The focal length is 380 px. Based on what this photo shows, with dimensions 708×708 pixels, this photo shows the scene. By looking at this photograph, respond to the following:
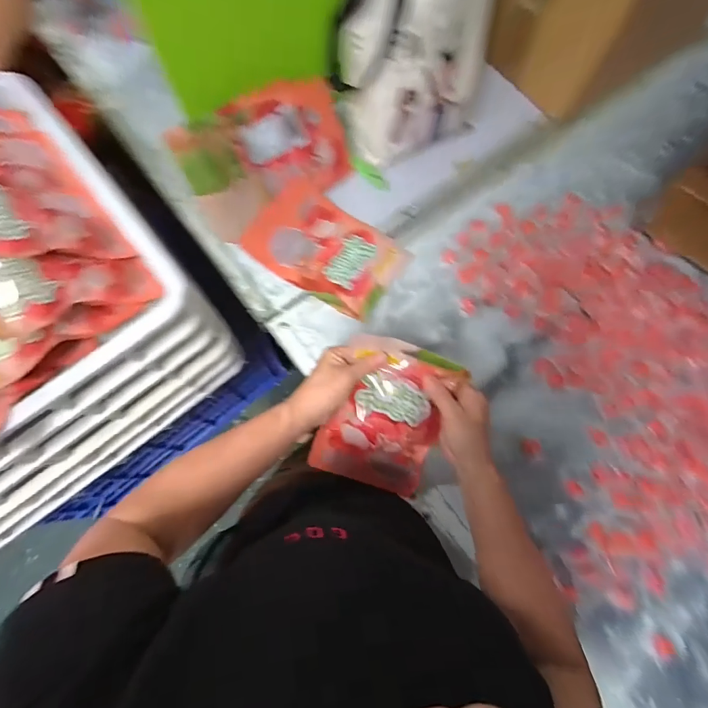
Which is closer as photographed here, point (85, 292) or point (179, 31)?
point (85, 292)

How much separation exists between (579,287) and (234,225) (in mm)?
598

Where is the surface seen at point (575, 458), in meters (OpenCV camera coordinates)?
(0.324, 0.153, 0.557)

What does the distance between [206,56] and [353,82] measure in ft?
0.696

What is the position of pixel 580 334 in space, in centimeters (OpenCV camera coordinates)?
(35.0, -3.0, 59.0)

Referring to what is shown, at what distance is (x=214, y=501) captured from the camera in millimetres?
390

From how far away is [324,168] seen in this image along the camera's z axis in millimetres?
648

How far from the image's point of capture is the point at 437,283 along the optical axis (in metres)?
0.665

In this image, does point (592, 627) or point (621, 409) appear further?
point (621, 409)

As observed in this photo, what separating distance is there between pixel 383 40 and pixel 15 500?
0.859m

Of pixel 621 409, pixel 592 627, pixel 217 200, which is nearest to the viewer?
pixel 592 627

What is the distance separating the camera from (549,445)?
0.582 m

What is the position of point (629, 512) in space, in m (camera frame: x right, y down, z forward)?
(0.384, 0.221, 0.532)

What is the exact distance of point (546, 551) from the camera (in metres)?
0.533

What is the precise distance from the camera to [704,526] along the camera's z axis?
20.87 inches

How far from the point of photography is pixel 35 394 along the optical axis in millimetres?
442

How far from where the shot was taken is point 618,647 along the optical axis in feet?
1.601

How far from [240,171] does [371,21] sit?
0.860 feet

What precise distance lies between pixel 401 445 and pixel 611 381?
35.6 cm

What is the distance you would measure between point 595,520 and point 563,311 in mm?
305

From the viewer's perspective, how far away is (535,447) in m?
0.567

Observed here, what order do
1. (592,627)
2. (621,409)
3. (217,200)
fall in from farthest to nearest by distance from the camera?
(217,200), (621,409), (592,627)
